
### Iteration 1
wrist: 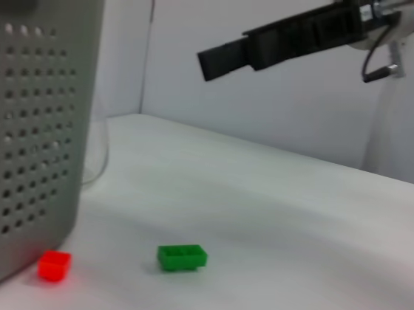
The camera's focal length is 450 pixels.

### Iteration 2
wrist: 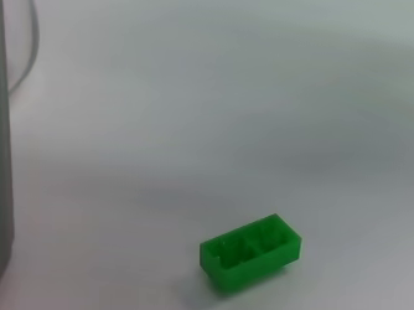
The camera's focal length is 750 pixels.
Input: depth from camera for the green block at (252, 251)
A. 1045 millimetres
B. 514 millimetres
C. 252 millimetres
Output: C.
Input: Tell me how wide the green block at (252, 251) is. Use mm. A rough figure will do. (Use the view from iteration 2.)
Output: 19 millimetres
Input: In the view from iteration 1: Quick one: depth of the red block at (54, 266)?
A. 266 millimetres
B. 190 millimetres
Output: A.
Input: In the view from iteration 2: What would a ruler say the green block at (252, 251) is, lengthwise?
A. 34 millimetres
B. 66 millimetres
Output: A.
